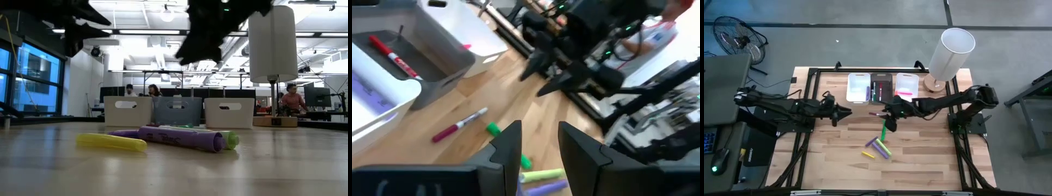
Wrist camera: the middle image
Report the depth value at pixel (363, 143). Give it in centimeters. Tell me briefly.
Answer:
Pixel (363, 143) appears at a camera distance of 20.7 cm.
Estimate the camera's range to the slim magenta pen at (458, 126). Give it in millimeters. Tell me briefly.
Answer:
The z-distance from the camera to the slim magenta pen at (458, 126) is 320 mm.
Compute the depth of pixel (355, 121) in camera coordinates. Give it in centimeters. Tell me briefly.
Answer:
Seen from the camera, pixel (355, 121) lies at a depth of 23.3 cm.
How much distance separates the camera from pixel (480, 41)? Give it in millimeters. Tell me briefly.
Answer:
Pixel (480, 41) has a depth from the camera of 492 mm.
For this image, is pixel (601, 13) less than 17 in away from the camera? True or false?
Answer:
true
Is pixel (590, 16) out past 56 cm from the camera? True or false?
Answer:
false
